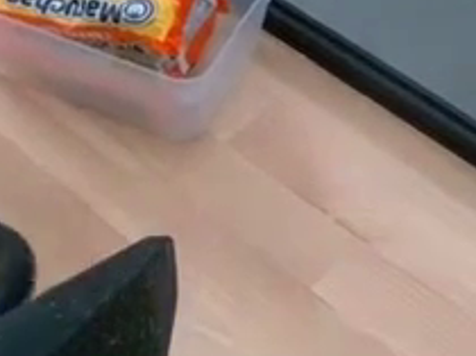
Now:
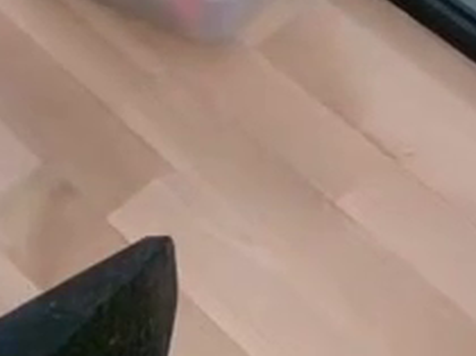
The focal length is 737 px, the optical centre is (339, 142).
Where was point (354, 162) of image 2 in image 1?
[327, 247]
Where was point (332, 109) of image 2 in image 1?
[304, 198]
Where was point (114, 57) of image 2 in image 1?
[94, 159]
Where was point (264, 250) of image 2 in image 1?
[242, 340]
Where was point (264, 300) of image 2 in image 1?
out of view
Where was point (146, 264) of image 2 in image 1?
on the gripper
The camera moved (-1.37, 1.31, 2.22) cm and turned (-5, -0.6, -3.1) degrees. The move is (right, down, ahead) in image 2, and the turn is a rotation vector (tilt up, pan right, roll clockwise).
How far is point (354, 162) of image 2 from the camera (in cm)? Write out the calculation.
Same point in image 1: (327, 247)
Lens distortion: small
Corrected for the turn = (327, 247) rotated by (5, 0.6, 3.1) degrees = (331, 181)
Parallax in x = 331 − 354 = -23 px
Pixels from centre = 331 − 339 = -8 px
Depth = (focal length × move right − pixels from centre × move ahead) ÷ parallax = (737 × (-1.37) − (-8) × 2.22) ÷ (-23) = (-1009.69 − (-17.76)) ÷ (-23) = -991.93 ÷ (-23) = 43.1 cm
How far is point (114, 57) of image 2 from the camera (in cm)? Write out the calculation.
Same point in image 1: (94, 159)
Lens distortion: small
Corrected for the turn = (94, 159) rotated by (5, 0.6, 3.1) degrees = (103, 82)
Parallax in y = 82 − 57 = 25 px
Pixels from centre = 82 − 142 = -60 px
Depth = (focal length × move down − pixels from centre × move ahead) ÷ parallax = (737 × 1.31 − (-60) × 2.22) ÷ 25 = (965.47 − (-133.2)) ÷ 25 = 1098.67 ÷ 25 = 43.9 cm
